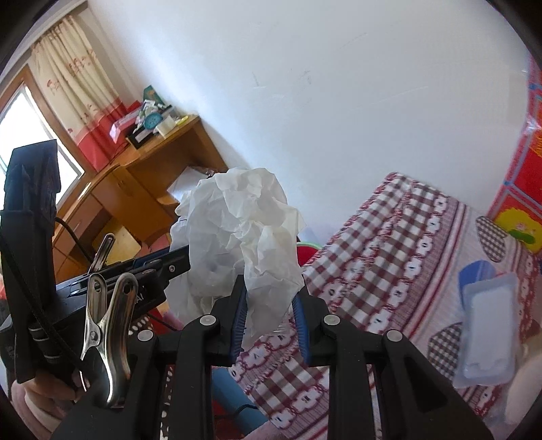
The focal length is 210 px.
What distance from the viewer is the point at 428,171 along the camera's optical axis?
0.251m

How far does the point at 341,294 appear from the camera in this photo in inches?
8.93

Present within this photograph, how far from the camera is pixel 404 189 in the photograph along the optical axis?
0.280m

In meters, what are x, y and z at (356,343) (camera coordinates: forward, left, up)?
(0.061, -0.030, -0.041)

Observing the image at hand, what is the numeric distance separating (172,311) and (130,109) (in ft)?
5.581

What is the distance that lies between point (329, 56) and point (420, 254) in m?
0.311

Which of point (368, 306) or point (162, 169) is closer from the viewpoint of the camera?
point (368, 306)

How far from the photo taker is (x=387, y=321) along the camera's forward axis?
188 mm

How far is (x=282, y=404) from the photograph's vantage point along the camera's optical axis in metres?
0.166

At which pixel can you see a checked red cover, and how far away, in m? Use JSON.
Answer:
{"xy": [390, 244], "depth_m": 0.240}

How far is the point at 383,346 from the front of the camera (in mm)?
60

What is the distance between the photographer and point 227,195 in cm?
11.9

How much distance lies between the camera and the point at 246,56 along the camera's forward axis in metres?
0.337

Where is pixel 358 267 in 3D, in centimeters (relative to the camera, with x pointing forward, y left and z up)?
(24.0, -10.7, -5.0)

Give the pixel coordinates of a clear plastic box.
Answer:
[488, 325]

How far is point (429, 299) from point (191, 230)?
0.833ft

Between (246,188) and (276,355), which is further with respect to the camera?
(276,355)

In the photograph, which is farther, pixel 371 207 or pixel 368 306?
pixel 371 207

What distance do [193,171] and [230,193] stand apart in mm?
1217
